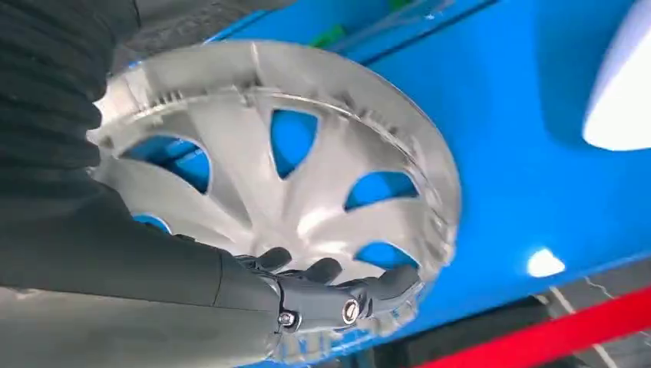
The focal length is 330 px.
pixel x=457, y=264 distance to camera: 40.7 cm.
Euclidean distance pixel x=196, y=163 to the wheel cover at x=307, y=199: 9.7 cm.
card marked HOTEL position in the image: Not in the image.
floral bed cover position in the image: Not in frame.
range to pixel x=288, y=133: 25.9 cm.
